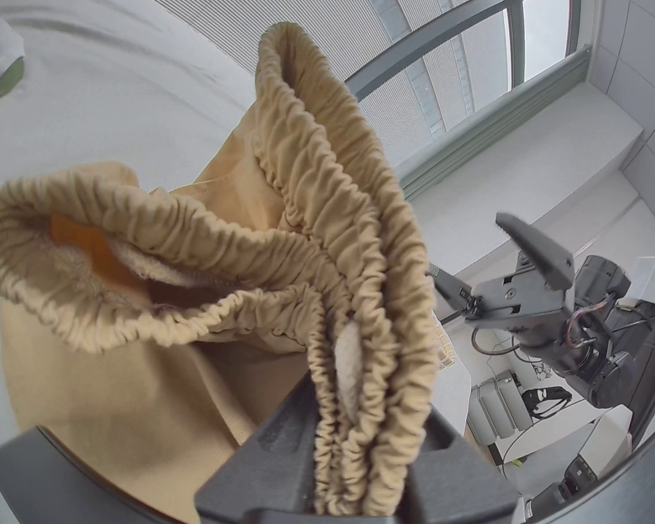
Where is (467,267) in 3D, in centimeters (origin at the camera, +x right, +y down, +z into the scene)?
(110.9, 5.8, 163.9)

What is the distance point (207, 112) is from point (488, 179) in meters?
1.995

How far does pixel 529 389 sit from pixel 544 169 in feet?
6.147

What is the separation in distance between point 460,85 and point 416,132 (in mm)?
461

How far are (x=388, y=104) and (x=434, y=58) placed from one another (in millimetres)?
401

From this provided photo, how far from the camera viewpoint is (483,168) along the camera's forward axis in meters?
1.563

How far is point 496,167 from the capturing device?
1506 millimetres

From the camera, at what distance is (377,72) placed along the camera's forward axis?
97.2 cm

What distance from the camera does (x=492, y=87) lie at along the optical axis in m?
1.162

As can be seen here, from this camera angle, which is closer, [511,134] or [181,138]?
[181,138]

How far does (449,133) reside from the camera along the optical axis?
1402 mm

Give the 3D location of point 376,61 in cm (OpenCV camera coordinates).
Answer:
(25.1, -110.6, 97.4)

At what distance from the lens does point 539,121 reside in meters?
1.283

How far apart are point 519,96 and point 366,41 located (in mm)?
1288

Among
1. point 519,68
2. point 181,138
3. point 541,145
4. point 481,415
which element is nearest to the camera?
point 181,138

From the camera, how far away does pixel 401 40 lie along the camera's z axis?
0.899 m

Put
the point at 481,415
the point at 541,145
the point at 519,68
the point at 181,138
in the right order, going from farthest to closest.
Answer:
the point at 481,415 → the point at 541,145 → the point at 519,68 → the point at 181,138

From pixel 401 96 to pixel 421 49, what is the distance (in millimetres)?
304

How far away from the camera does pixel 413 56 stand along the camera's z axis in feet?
2.915

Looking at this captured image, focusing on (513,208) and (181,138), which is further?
(513,208)

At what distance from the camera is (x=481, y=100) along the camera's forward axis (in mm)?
1247

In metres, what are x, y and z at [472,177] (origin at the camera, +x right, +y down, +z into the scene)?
(1.202, -0.696, 1.613)

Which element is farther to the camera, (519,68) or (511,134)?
(511,134)
